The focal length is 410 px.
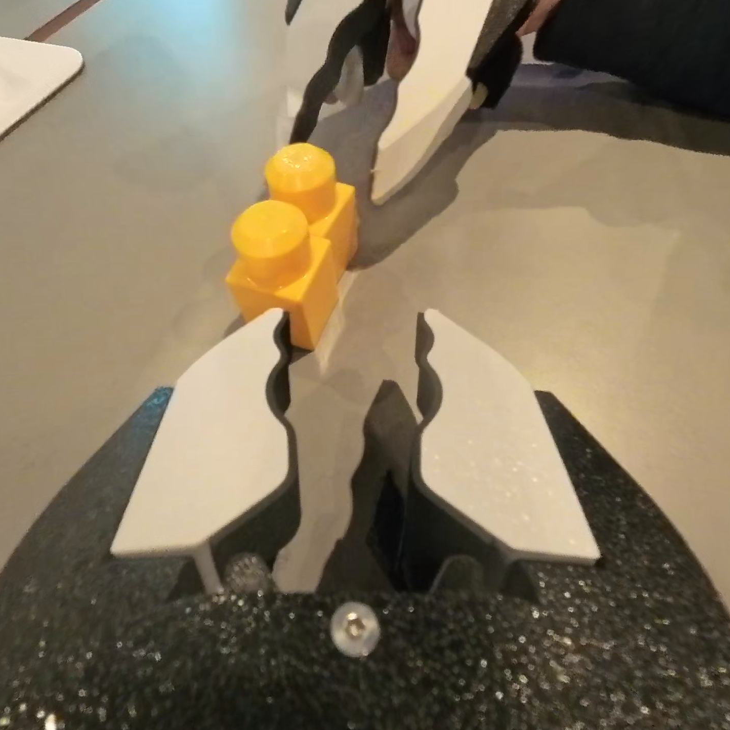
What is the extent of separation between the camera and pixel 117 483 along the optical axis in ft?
0.23

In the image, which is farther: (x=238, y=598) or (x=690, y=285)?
(x=690, y=285)

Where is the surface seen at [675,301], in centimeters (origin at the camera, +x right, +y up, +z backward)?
(13.8, 2.9, -18.8)

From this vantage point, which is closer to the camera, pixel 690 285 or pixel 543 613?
pixel 543 613

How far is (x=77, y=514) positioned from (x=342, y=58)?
19.8 cm

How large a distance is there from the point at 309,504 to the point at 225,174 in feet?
0.63

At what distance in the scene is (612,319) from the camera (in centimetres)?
18.4

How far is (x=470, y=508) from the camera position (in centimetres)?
7.0

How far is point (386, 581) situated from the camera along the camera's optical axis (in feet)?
0.47

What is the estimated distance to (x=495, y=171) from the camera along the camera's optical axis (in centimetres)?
22.8

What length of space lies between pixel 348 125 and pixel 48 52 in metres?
0.26

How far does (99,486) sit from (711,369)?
0.698 ft

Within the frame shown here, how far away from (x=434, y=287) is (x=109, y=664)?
0.17m

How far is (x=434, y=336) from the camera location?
11.3 centimetres

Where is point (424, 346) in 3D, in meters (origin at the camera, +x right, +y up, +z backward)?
(0.018, 0.006, -0.124)

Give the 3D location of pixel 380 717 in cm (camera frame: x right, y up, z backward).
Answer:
(0.2, -3.6, -4.5)

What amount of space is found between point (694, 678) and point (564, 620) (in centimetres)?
1.5

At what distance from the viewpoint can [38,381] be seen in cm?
17.7

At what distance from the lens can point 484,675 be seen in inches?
1.91

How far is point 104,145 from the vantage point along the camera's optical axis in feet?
0.82
